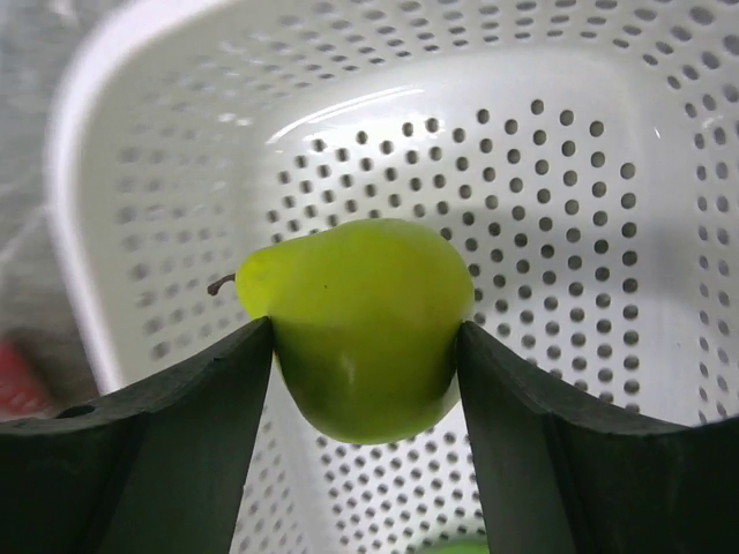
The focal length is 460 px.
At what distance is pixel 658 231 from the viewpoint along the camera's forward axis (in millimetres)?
179

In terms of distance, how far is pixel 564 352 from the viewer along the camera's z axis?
0.21 meters

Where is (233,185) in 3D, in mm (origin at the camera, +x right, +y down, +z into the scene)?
(-70, -43, 220)

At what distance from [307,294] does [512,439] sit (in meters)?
0.07

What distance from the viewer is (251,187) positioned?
224mm

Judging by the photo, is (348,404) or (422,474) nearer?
(348,404)

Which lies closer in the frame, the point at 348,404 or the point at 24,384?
the point at 348,404

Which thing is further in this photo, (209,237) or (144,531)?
(209,237)

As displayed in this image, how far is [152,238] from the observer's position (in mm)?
186

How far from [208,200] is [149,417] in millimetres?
153

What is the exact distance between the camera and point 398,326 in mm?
128

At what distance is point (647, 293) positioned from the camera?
0.19m

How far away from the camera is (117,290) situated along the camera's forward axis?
17.4 cm

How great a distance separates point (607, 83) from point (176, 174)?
174mm

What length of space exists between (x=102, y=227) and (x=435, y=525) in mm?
227

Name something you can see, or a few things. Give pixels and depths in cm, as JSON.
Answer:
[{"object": "green pear-shaped fruit", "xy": [358, 313], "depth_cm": 12.7}]

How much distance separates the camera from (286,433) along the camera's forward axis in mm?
259

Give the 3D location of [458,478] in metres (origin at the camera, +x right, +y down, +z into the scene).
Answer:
(0.043, 0.109, 0.241)
